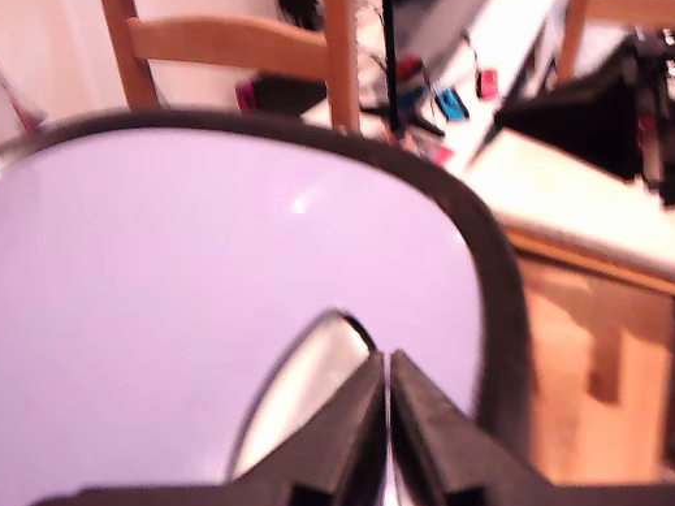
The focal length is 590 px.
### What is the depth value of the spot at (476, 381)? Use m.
0.128 metres

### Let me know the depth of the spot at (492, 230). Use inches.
6.0 inches

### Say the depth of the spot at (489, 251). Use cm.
14.9 centimetres

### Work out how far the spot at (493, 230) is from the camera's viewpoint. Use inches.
6.0 inches

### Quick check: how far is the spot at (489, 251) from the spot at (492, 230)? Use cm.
0.7 centimetres

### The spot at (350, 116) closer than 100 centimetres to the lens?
yep

